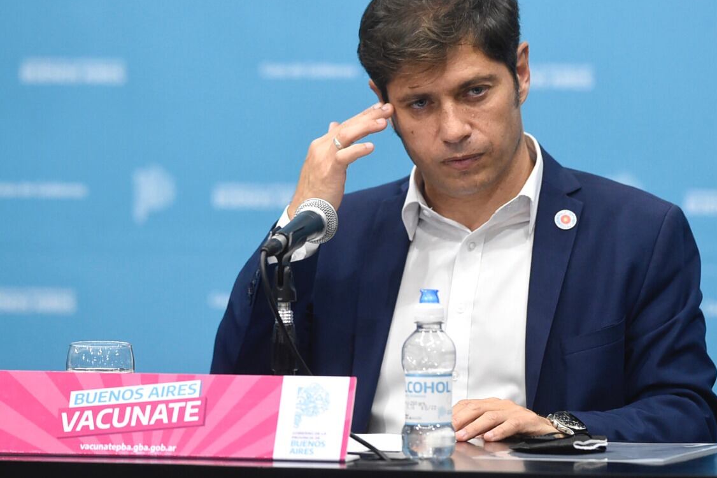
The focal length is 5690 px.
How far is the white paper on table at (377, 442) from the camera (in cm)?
601.7
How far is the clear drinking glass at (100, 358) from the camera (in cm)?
611.5
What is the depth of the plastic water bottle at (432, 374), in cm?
595.5
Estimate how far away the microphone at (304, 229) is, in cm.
606.5
